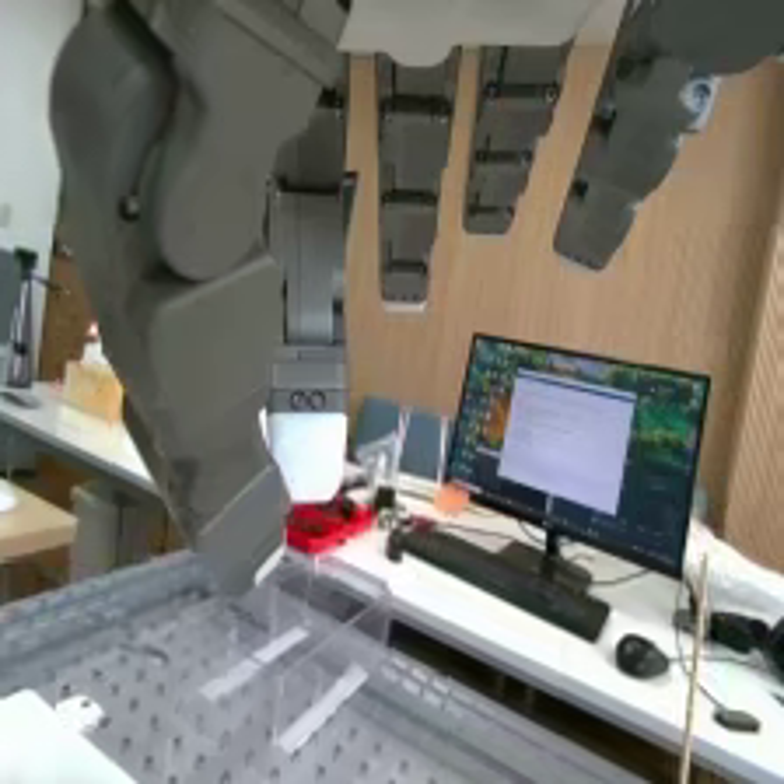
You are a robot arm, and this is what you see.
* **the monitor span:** 52.2cm
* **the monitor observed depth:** 105.7cm
